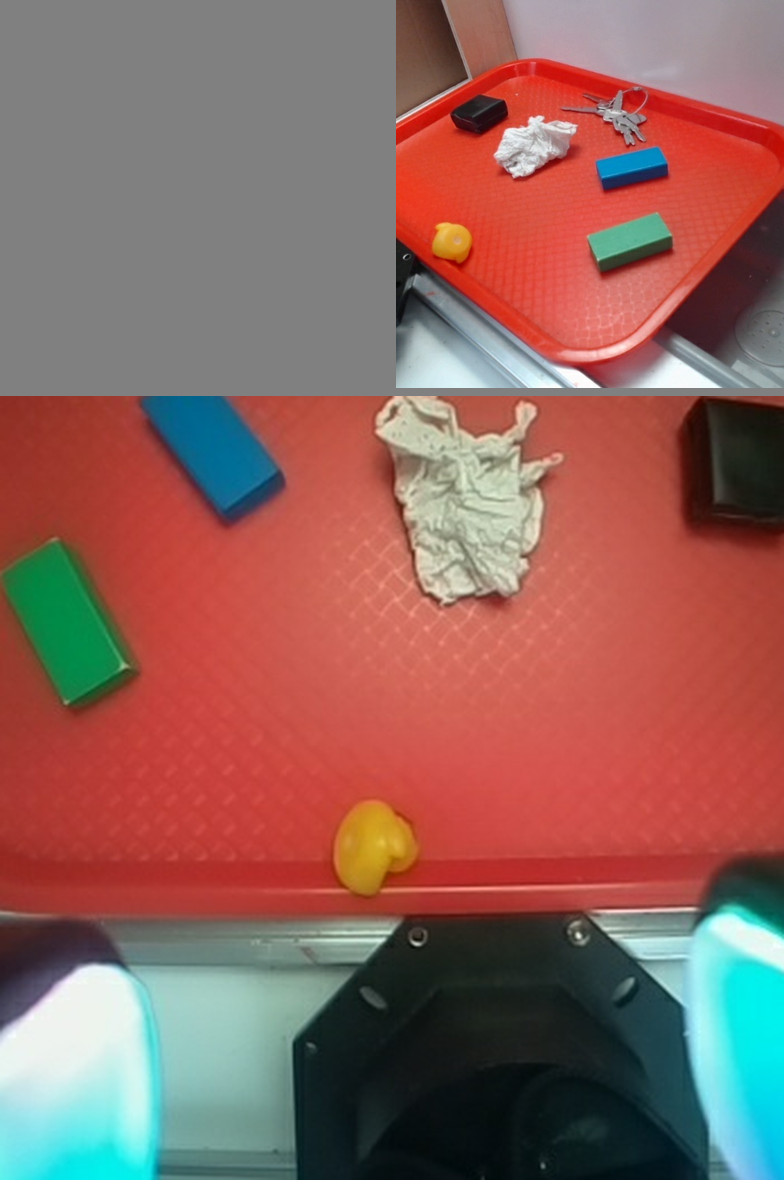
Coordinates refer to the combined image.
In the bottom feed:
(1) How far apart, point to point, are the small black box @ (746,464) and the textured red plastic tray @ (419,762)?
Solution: Straight line: 16.6 cm.
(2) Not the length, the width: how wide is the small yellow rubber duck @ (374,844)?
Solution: It's about 3.3 cm across.
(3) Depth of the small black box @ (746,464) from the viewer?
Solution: About 27.3 cm.
